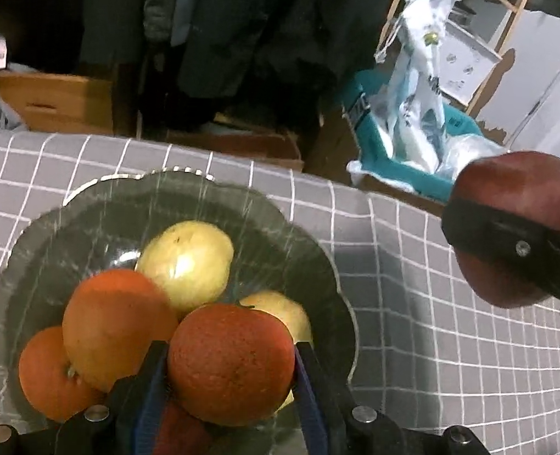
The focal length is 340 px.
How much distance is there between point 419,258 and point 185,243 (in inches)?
9.75

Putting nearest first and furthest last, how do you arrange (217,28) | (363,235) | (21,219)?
(21,219), (363,235), (217,28)

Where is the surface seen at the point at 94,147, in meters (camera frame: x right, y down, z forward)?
(-0.170, -0.080, 0.275)

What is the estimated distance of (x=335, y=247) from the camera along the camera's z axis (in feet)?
0.999

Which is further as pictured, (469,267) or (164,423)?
(164,423)

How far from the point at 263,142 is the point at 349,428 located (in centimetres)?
71.0

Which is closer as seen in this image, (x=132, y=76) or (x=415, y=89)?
(x=415, y=89)

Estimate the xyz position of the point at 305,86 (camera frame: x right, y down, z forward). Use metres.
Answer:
(0.052, -0.255, 0.573)

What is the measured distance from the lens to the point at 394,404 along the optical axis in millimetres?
225

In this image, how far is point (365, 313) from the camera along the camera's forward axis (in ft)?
0.868

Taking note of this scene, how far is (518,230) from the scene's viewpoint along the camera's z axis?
0.093 metres

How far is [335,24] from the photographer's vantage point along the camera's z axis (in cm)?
47.4

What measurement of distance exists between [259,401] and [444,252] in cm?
33.3

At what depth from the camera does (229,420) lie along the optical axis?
0.298ft

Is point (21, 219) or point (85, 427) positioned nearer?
point (85, 427)

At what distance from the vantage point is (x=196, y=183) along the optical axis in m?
0.257

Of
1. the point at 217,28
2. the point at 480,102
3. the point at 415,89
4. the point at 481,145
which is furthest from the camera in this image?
the point at 480,102

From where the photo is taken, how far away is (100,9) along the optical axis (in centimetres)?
38.6

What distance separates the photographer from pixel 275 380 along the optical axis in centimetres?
9.4

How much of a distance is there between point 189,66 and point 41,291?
0.373 metres

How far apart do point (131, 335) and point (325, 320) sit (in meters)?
0.133

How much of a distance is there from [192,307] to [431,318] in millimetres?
235

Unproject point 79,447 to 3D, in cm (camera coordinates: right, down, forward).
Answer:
(-4.1, 4.6, 5.1)
